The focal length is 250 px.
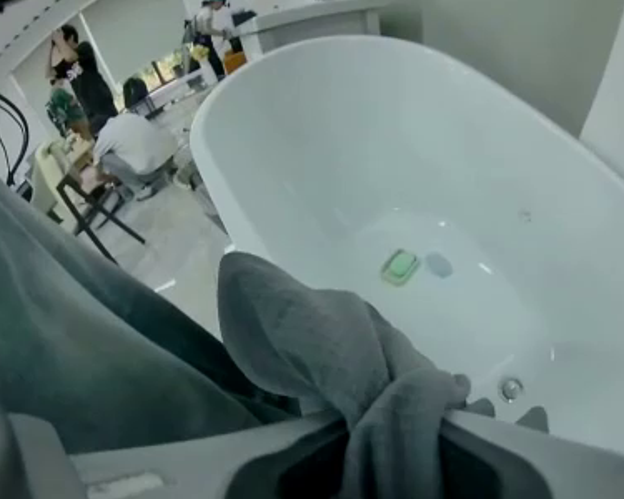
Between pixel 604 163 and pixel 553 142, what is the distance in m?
0.119

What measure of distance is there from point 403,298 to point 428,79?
2.172ft

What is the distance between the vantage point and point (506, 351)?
50.0 centimetres

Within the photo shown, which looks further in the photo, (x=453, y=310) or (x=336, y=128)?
(x=336, y=128)

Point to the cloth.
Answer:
(351,361)

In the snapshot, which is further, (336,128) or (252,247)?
(336,128)

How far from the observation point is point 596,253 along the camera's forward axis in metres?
0.302

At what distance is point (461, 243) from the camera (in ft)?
2.276

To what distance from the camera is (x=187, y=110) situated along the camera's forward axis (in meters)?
2.111

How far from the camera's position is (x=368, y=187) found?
819 millimetres

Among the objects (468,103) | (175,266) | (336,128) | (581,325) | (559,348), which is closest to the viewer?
(581,325)

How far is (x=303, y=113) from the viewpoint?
75.1 centimetres

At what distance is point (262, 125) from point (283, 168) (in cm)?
13.5

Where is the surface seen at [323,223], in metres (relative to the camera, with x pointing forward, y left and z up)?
(0.794, -0.035, 0.080)

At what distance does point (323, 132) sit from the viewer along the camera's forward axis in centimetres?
77.4

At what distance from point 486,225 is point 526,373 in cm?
43.9

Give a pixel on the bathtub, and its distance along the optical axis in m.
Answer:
[351,147], 0.792 m

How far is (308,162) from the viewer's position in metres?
0.777

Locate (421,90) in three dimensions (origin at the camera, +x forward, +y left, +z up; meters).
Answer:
(0.658, -0.298, 0.492)
